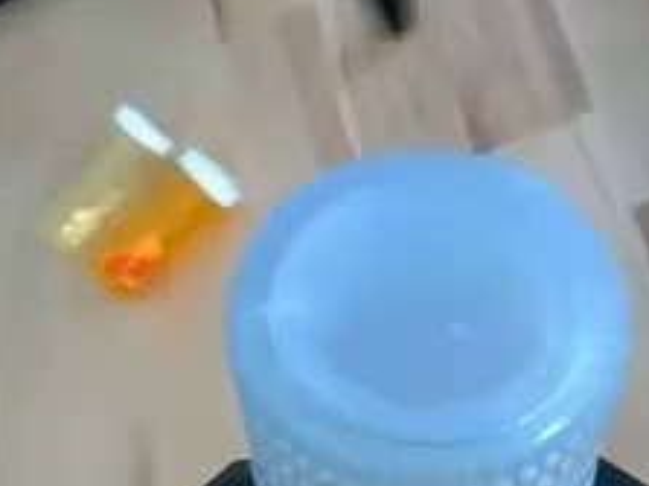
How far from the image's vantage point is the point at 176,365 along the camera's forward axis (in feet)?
1.17

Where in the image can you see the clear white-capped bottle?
[423, 405]

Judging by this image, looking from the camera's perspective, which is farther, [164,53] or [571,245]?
[164,53]

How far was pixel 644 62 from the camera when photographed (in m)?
0.33

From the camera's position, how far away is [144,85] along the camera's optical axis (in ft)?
1.37

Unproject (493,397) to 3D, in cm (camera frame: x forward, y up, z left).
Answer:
(7.0, -1.2, -1.3)

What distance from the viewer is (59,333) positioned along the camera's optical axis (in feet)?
1.26

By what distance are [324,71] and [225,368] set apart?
12.4 centimetres

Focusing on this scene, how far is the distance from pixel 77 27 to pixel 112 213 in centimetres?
11.3

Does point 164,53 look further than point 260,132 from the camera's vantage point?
Yes

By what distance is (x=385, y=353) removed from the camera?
0.07 m

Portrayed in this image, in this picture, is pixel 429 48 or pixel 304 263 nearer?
pixel 304 263

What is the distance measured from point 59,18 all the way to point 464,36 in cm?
20.3

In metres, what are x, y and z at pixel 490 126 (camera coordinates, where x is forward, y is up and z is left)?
(0.342, 0.041, -0.059)

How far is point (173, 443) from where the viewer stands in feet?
1.13

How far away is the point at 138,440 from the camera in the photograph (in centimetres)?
35.1

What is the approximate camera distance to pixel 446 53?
36.1 centimetres

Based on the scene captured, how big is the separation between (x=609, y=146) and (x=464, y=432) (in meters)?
0.27
